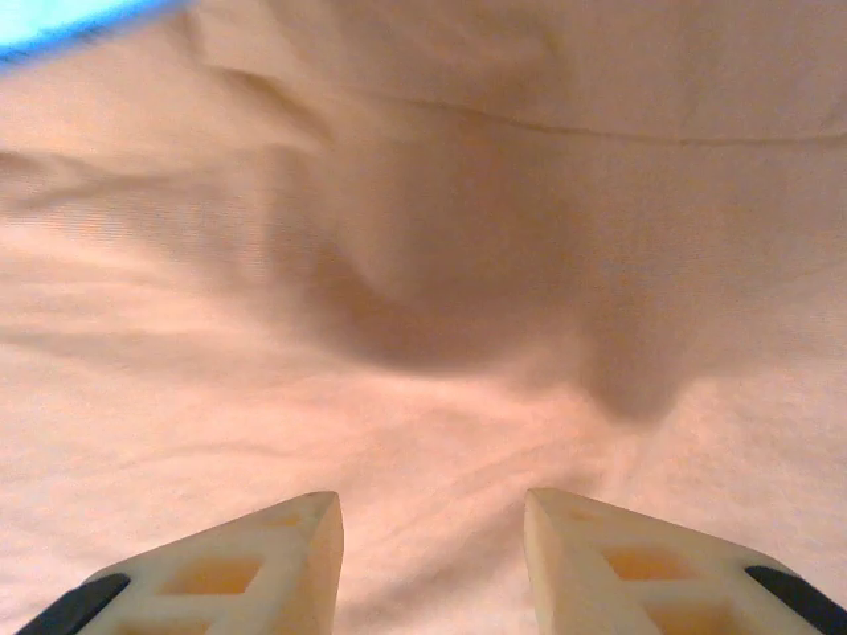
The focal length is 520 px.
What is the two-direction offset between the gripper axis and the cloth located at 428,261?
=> 0.001m left, 0.035m up
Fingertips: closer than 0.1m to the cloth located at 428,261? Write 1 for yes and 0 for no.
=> 1
